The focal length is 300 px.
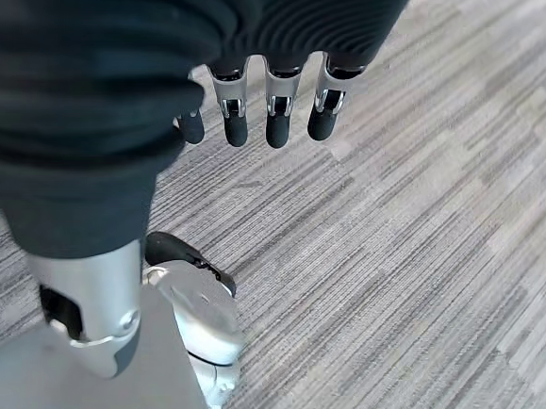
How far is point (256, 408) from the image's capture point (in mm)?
493

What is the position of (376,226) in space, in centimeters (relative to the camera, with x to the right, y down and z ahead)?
(20.9, 4.6, 62.5)

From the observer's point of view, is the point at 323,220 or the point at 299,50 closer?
the point at 299,50

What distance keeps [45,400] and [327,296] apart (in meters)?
0.513

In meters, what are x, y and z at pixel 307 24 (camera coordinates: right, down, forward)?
(0.008, -0.043, 0.073)

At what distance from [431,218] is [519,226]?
210mm

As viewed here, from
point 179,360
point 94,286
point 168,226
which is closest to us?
point 94,286

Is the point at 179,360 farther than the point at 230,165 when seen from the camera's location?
No

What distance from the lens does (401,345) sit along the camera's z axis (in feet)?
1.884

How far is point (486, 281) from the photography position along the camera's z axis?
0.645 metres

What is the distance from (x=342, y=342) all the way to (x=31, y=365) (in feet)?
1.750

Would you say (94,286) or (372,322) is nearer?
(94,286)

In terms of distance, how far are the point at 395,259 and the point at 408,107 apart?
35.3 cm

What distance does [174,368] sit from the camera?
14.5 centimetres

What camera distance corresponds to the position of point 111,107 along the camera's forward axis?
0.046 m

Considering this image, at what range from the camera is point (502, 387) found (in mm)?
597

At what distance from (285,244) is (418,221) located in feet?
0.953

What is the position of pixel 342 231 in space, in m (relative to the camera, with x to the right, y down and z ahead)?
(0.138, 0.054, 0.607)

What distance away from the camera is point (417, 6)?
805 millimetres

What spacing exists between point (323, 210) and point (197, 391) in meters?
0.490

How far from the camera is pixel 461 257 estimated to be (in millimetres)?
648

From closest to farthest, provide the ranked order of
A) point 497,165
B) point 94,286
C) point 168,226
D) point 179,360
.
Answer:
1. point 94,286
2. point 179,360
3. point 168,226
4. point 497,165

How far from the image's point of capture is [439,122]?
72.6 centimetres
